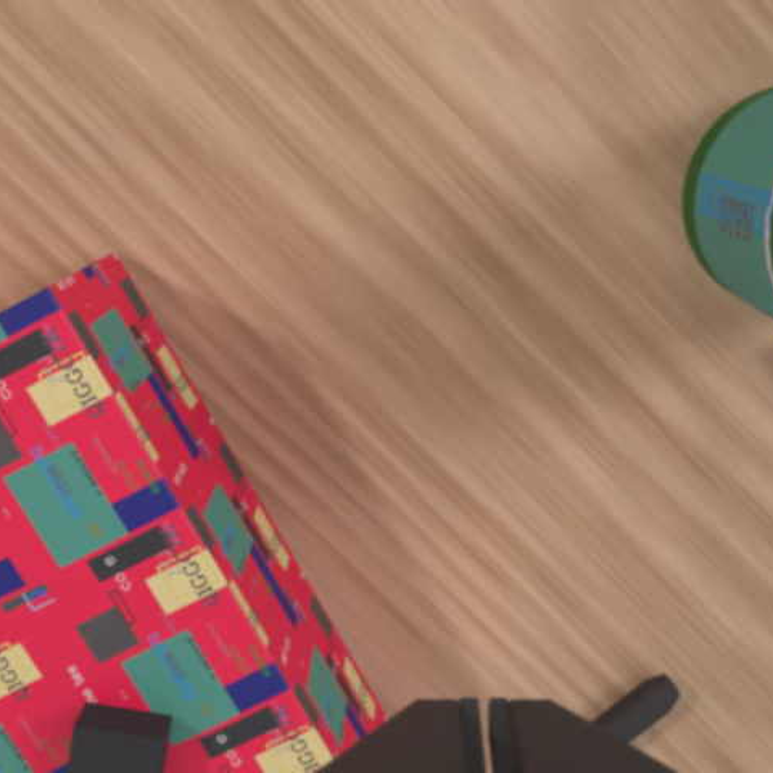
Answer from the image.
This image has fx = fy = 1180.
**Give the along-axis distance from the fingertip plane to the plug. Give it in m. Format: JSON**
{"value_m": 0.200}

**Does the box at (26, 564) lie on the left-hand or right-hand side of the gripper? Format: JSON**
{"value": "left"}

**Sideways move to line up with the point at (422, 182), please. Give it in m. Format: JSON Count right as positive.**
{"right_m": -0.005}

